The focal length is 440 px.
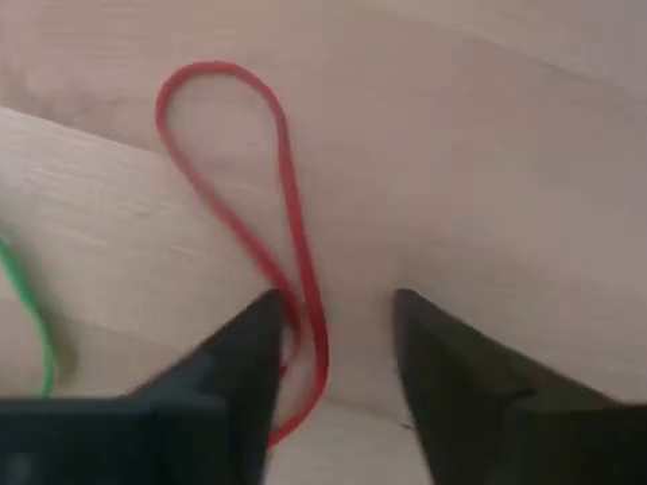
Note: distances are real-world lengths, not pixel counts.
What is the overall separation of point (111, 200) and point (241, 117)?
3.3 cm

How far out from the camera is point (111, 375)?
94mm

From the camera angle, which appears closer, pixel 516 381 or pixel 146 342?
pixel 516 381

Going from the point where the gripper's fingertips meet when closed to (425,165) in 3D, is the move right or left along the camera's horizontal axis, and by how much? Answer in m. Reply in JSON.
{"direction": "right", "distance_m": 0.018}

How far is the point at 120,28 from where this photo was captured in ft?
0.30

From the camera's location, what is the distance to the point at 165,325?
95 millimetres

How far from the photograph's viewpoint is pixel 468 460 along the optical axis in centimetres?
7.2

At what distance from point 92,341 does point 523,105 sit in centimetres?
10.8

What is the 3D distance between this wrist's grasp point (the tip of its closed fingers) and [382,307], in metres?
0.01

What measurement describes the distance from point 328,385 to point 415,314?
2.8 cm

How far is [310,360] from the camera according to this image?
0.10m

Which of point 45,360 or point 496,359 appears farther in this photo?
point 45,360

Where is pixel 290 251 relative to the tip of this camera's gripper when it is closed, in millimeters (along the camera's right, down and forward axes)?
(-12, -16, -10)

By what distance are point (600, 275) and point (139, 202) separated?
0.10 m

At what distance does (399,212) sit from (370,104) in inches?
0.97

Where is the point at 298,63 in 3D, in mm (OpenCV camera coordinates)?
(-6, -39, 96)

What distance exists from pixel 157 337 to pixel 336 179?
0.172 feet

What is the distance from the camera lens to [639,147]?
10.2 cm

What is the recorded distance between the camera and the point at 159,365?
94mm

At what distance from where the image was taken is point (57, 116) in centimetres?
9.4

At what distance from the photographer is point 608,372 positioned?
0.348 feet

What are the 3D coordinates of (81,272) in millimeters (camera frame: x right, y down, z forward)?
(-52, 7, 92)

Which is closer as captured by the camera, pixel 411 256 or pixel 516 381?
pixel 516 381

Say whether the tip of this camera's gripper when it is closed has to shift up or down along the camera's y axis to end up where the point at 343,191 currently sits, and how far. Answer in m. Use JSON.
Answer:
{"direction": "up", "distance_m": 0.030}

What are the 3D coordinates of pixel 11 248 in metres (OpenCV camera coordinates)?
(-0.068, 0.001, 0.092)
